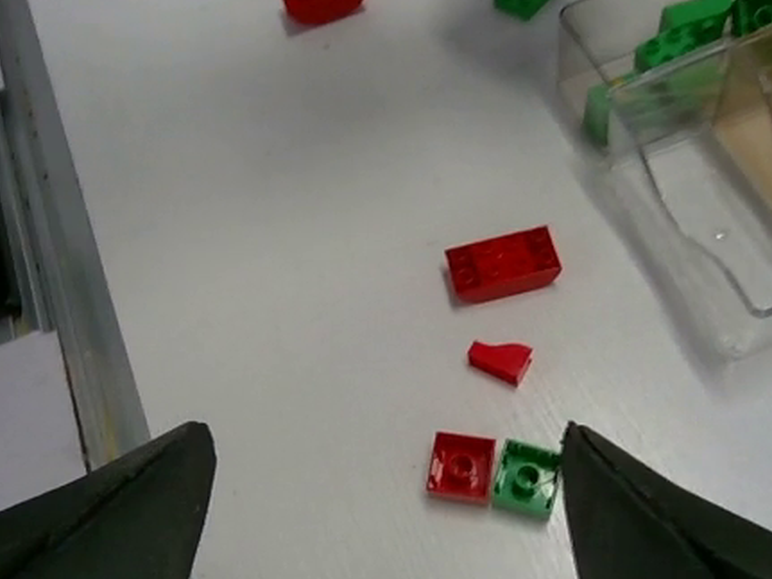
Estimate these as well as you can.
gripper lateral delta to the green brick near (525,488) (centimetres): right: 6.1
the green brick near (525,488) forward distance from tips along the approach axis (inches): 3.7
